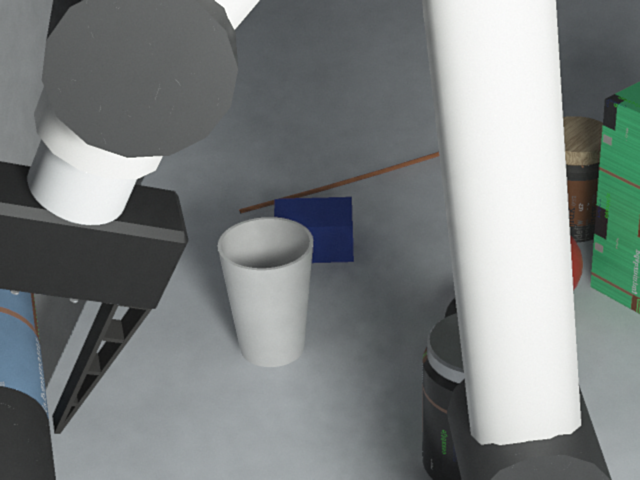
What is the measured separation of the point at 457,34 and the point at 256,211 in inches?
32.14

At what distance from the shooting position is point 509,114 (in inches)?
31.69

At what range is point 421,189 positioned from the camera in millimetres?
1610

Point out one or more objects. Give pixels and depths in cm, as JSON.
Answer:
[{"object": "cup", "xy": [268, 291], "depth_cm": 130.9}]

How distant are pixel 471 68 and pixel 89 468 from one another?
2.001ft

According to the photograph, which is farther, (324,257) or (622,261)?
(324,257)

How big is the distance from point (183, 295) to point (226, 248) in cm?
13.7

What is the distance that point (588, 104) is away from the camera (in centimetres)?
175.2

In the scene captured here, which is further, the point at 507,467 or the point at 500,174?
the point at 507,467

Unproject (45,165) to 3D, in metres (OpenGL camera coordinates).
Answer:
(-0.143, 0.039, -0.793)

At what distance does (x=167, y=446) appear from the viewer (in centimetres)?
128.3

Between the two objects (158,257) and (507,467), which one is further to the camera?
(507,467)

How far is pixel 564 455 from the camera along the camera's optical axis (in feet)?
3.021

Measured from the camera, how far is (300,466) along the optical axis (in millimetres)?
1256

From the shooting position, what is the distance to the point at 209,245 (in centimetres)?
153.5

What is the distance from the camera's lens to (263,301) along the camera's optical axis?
1.317m

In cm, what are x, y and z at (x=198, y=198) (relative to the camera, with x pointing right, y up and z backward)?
(-12.9, 4.4, -161.1)

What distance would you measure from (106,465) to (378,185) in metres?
0.493
